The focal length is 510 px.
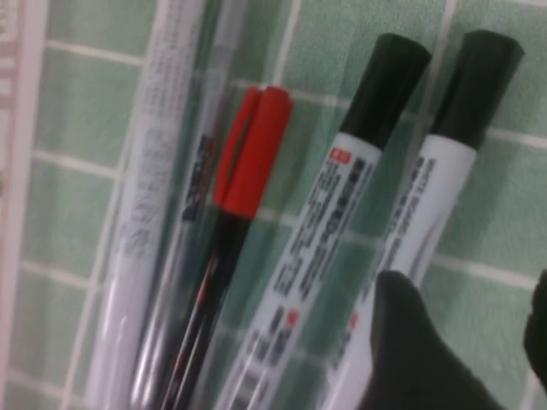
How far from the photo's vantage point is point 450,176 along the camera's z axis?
14.9cm

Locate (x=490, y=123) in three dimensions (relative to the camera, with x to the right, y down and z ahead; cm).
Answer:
(6.5, -2.5, 15.1)

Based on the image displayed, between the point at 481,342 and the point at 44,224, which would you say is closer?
the point at 481,342

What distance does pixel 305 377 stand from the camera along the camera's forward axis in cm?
17.2

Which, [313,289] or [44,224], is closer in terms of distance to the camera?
[313,289]

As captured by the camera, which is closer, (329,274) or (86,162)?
(329,274)

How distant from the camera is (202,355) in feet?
0.576

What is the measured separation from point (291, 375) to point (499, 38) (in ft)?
0.402

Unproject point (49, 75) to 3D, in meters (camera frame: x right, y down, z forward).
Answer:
(-0.085, -0.053, 0.205)

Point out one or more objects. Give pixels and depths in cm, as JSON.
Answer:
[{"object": "printed black-capped marker", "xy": [342, 196], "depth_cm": 15.6}, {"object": "black cap", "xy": [475, 92], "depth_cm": 14.8}]

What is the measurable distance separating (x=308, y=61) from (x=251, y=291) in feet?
0.267

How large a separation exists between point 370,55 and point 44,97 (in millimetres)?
127

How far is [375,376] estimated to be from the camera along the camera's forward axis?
68mm

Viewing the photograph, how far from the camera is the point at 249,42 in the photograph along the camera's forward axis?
0.182m

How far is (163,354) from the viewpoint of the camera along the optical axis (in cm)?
17.9

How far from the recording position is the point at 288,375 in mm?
175

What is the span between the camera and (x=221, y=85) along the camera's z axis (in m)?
0.180

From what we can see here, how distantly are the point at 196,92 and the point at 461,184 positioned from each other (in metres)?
0.093
